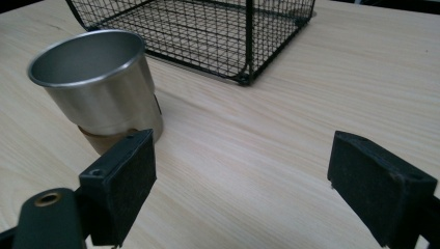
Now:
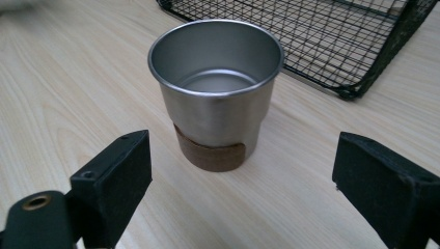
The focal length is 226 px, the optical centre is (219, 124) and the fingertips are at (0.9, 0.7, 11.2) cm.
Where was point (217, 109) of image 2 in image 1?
[100, 95]
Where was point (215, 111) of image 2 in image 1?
[99, 97]
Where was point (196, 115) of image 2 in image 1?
[86, 107]
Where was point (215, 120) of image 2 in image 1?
[103, 108]
